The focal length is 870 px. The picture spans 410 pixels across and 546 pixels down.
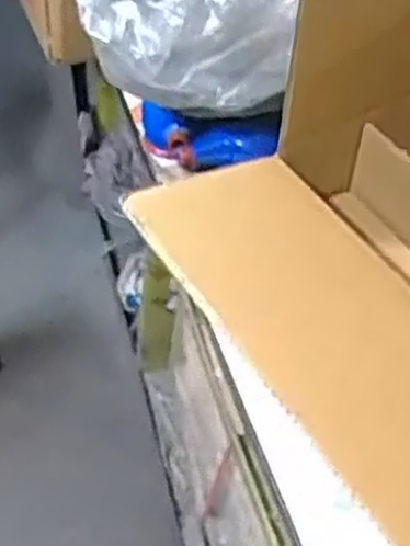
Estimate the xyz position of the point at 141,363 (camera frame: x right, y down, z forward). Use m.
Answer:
(-0.091, 0.129, 1.295)

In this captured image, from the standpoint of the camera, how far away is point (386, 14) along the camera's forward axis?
651 millimetres

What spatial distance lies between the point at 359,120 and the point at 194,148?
1.071 feet

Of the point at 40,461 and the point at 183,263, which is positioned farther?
the point at 40,461

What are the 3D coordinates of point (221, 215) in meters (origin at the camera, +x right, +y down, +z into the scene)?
(0.012, -0.040, 0.609)

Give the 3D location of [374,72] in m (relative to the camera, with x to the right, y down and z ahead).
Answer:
(0.138, -0.162, 0.693)

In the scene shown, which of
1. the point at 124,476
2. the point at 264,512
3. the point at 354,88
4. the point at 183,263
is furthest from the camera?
the point at 124,476

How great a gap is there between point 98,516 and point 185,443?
25.9 centimetres

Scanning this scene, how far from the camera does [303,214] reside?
633 millimetres

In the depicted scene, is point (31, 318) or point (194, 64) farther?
point (31, 318)

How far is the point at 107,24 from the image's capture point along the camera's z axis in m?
0.864

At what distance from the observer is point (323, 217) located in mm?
640

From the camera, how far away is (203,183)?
62.7 centimetres

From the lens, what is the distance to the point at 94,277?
1497 millimetres

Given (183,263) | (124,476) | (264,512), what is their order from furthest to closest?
(124,476)
(264,512)
(183,263)

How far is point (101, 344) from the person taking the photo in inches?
57.78

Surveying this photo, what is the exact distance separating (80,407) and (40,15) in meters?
0.625

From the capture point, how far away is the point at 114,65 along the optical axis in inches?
35.17

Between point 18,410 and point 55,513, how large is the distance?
0.178 meters

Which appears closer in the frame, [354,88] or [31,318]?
[354,88]

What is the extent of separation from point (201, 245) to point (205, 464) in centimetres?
63.1

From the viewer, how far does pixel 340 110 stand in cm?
71.4

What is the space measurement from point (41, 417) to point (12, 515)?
6.09 inches
